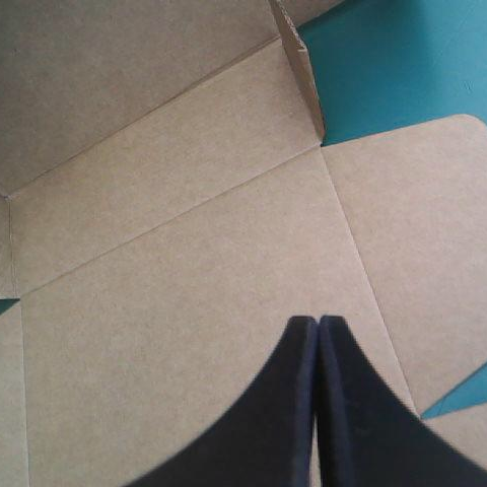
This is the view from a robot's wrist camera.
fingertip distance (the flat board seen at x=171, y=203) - 277 mm
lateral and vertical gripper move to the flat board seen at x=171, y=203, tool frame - left 106 mm and down 48 mm
